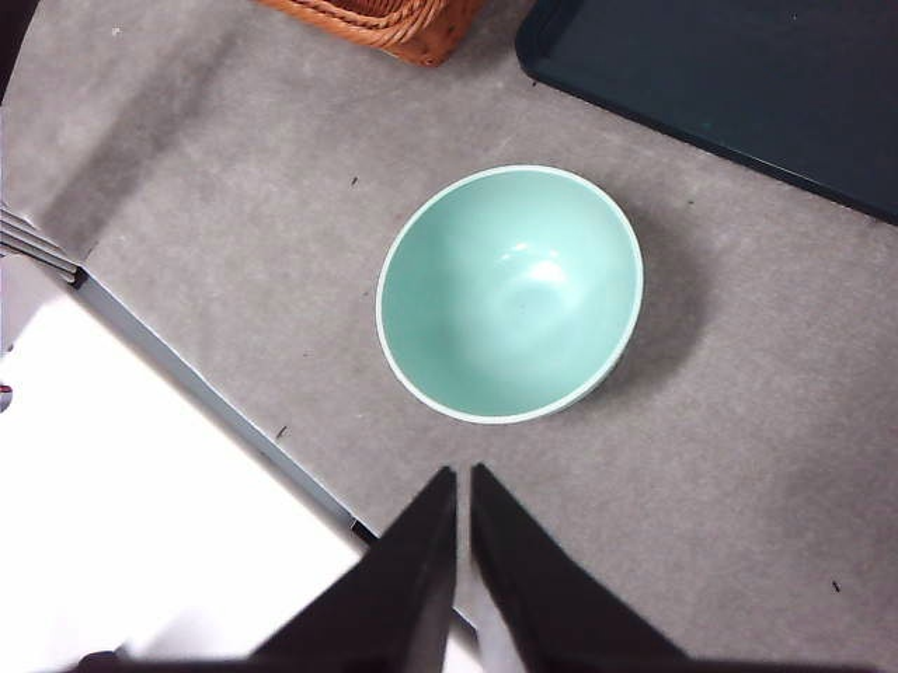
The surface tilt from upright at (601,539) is 90 degrees.
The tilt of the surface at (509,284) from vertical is 77 degrees.
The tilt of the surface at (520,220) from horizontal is 60 degrees.
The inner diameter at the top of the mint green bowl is 11.7 centimetres.
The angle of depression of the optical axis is 63 degrees.
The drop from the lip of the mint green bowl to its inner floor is 4.7 centimetres.
